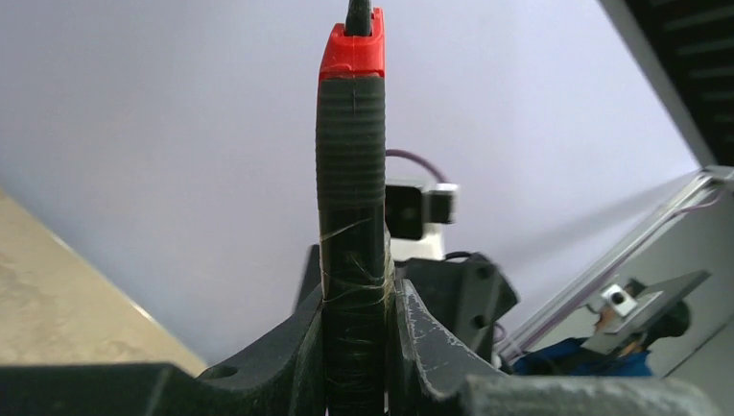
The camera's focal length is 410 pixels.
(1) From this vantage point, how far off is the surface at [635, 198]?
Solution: ~76 centimeters
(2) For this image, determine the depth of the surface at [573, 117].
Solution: ~73 centimeters
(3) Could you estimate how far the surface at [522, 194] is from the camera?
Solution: ~75 centimeters
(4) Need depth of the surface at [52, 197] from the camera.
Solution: ~70 centimeters
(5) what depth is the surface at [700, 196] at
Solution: ~75 centimeters
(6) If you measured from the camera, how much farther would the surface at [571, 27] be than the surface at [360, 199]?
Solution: ~60 centimeters
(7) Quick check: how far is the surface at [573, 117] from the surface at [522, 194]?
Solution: ~16 centimeters
